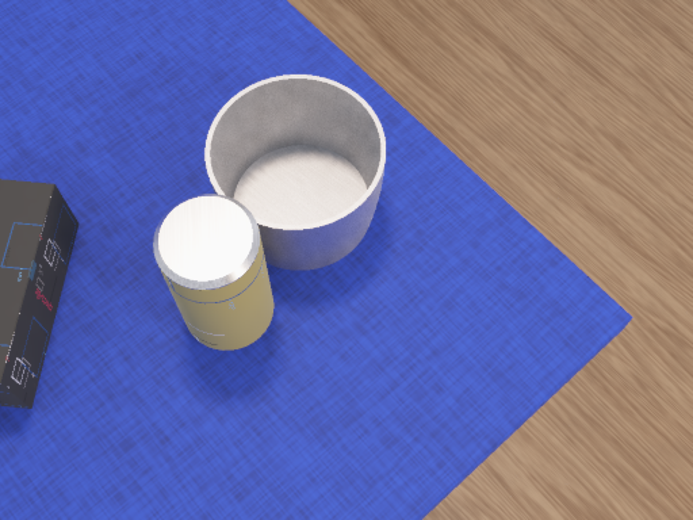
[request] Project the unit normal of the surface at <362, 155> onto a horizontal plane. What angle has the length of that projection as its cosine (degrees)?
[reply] 7
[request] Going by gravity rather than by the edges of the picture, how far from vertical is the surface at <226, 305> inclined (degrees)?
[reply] 0
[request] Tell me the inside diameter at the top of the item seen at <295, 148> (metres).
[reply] 0.119
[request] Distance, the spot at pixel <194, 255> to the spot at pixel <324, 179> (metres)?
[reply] 0.185
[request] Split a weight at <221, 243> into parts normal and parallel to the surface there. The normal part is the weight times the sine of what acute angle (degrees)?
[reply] 90
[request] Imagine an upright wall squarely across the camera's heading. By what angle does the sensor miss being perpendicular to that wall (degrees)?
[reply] 25
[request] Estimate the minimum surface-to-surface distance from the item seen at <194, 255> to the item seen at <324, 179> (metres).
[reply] 0.006
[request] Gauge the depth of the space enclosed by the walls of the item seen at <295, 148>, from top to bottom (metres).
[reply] 0.080
